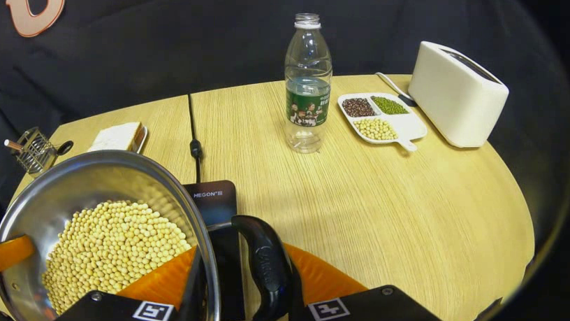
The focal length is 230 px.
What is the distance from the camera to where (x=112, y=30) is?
0.999 feet

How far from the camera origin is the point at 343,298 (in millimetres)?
72

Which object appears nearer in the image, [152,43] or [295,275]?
[295,275]

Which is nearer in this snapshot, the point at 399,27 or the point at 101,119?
the point at 101,119

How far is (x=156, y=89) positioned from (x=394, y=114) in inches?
21.55

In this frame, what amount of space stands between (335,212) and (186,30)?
491mm

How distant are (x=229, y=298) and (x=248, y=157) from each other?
22.4cm

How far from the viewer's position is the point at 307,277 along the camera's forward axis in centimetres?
9.8

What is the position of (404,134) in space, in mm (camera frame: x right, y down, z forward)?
(209, -46, 344)

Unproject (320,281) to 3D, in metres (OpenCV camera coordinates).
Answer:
(0.020, 0.066, 0.094)

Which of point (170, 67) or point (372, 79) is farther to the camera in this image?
point (372, 79)

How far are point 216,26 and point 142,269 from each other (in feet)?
1.69

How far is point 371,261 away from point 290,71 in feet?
0.86

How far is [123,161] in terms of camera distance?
0.490 ft

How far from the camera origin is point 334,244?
231 millimetres

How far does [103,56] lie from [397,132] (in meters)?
0.65

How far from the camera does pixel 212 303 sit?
0.08 meters

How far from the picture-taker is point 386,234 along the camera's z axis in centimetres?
23.6

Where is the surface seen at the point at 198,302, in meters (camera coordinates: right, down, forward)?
(-0.034, 0.075, 0.078)

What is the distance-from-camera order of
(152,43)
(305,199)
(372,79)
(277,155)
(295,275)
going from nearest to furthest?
(295,275) → (305,199) → (277,155) → (152,43) → (372,79)

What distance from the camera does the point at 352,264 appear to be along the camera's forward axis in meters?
0.21

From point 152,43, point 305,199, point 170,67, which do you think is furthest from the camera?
point 170,67

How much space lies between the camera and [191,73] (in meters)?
0.47
